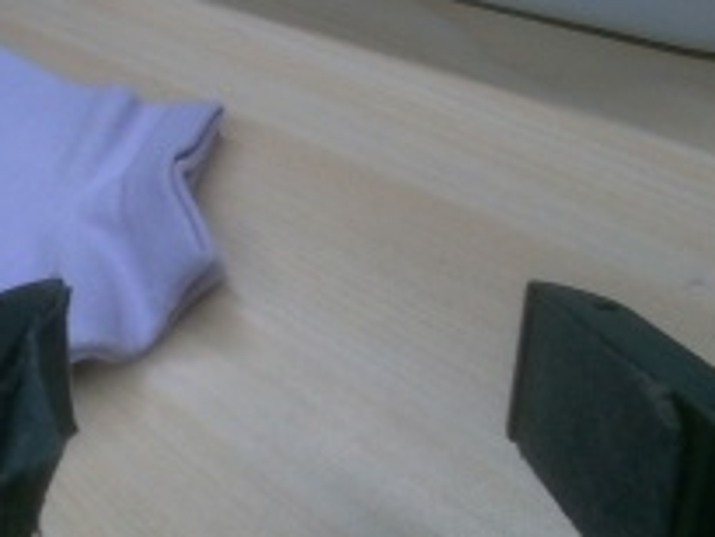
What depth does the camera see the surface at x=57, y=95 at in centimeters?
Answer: 22.8
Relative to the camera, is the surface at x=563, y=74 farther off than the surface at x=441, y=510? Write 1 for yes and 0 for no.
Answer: 1
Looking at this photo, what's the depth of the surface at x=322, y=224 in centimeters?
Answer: 19.2
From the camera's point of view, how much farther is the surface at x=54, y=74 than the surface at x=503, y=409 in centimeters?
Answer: 8.4
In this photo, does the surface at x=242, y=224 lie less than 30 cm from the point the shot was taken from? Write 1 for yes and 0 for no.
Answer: 1
